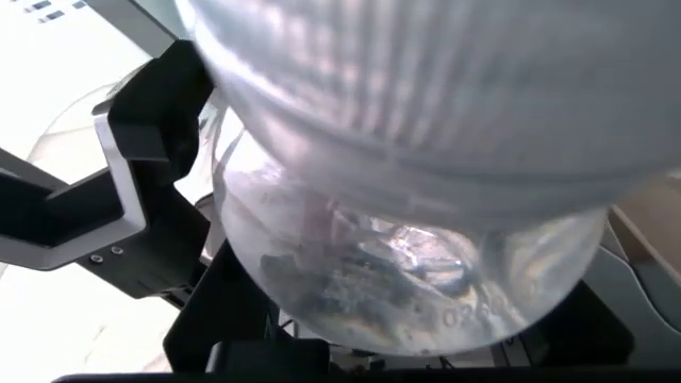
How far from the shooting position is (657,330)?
3.053 ft

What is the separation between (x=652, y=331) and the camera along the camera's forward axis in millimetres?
931
